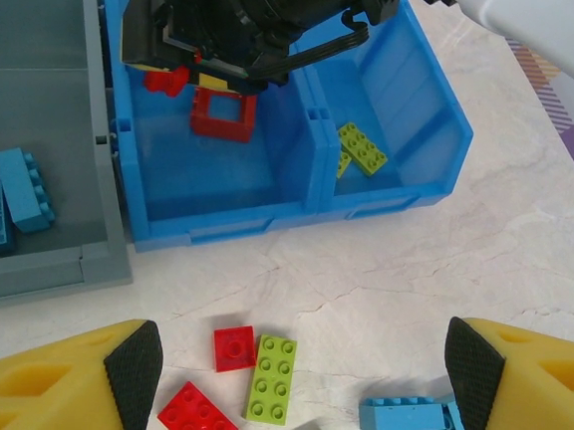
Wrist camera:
If the light-blue plastic brick near 416,412 stays put, which way does the light blue lego near 25,195 go to reach it, right or left? right
To reach the red plastic brick near 233,342, which vertical direction in the picture must the light-blue plastic brick near 416,412 travel? up
The light blue lego near 25,195: which way does the red plastic brick near 233,342 have to move to get there, right or left? left
Horizontally in the image, is the light-blue plastic brick near 416,412 on the left or the right of the grey plastic bin near 45,76? right
The red plastic brick near 233,342 narrower than 20 mm? no
